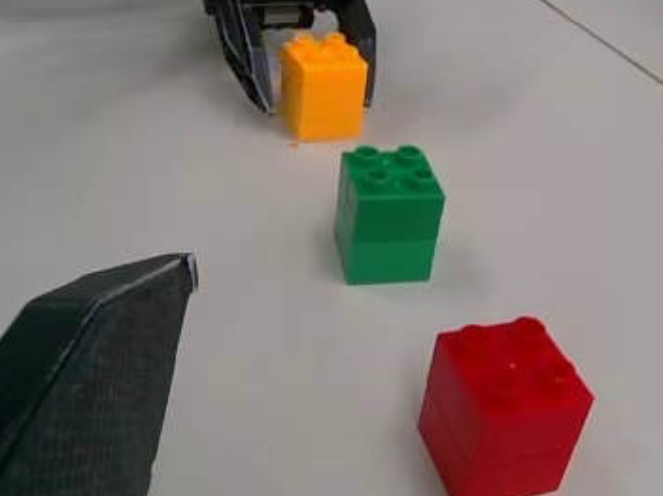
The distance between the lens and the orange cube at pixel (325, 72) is 13 inches.
